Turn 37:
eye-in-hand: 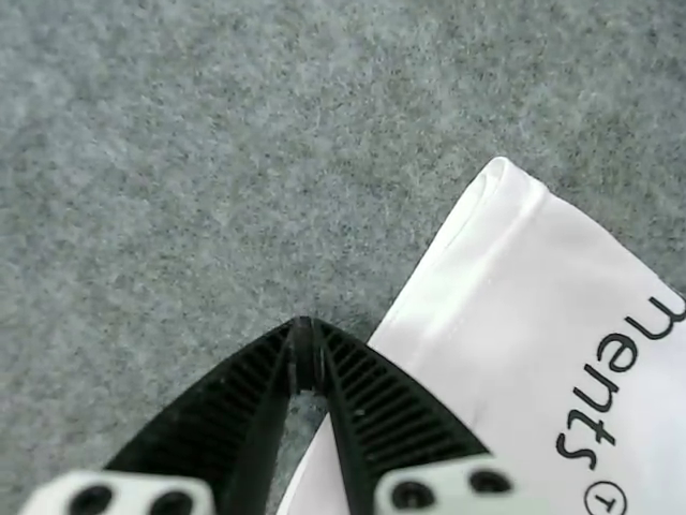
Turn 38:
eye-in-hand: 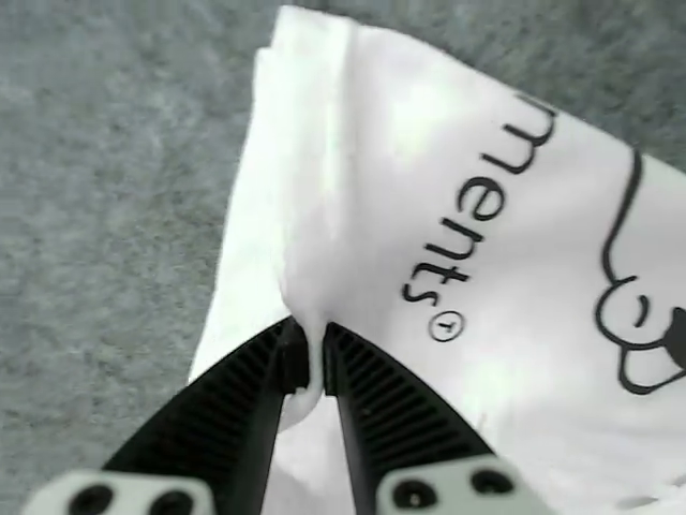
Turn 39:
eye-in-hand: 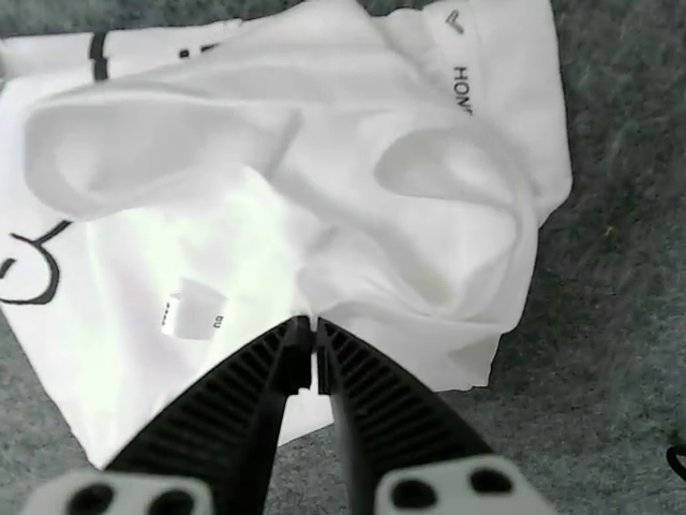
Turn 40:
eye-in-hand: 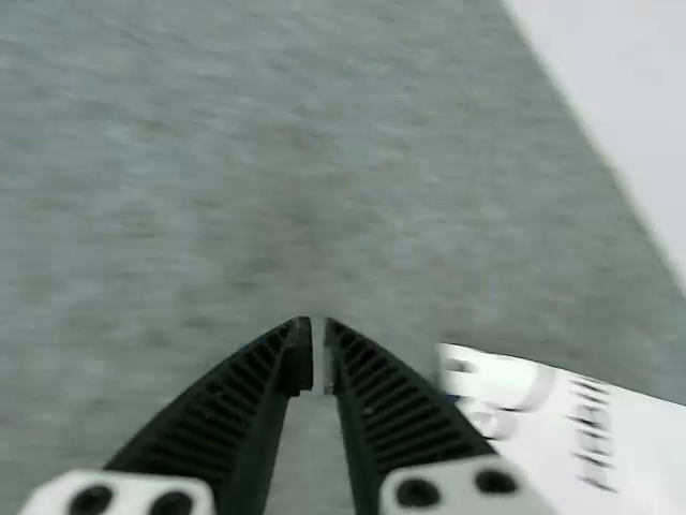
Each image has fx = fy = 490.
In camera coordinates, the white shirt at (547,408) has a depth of 29.9 cm.
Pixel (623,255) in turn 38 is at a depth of 13.2 cm.
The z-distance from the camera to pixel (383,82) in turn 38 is 11.4 cm.
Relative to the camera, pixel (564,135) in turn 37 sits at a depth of 15.6 cm.
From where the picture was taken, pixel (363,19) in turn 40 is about 41.3 cm away.
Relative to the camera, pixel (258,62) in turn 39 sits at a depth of 12.7 cm.
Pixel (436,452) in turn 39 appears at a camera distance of 8.3 cm.
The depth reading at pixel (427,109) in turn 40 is 39.5 cm.
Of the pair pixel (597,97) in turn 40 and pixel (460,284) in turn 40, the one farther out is pixel (597,97) in turn 40.
